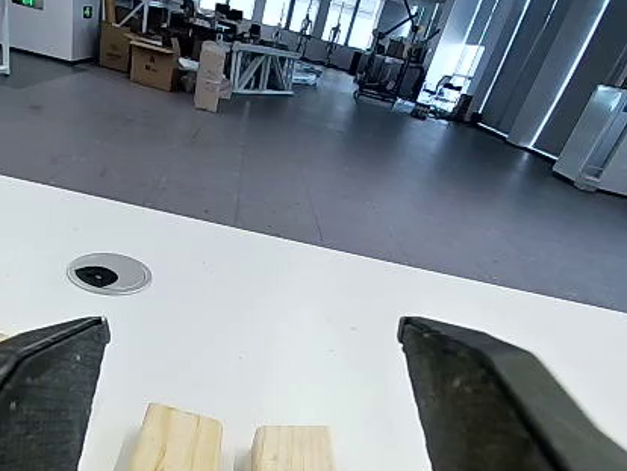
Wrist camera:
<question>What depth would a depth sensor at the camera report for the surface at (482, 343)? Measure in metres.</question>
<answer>It's 0.079 meters away.</answer>
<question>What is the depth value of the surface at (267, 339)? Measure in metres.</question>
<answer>Estimated at 0.302 meters.</answer>
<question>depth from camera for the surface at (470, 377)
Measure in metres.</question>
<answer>The surface at (470, 377) sits about 0.073 meters away.</answer>
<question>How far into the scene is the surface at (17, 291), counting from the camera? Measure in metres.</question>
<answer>Roughly 0.271 meters from the viewpoint.</answer>
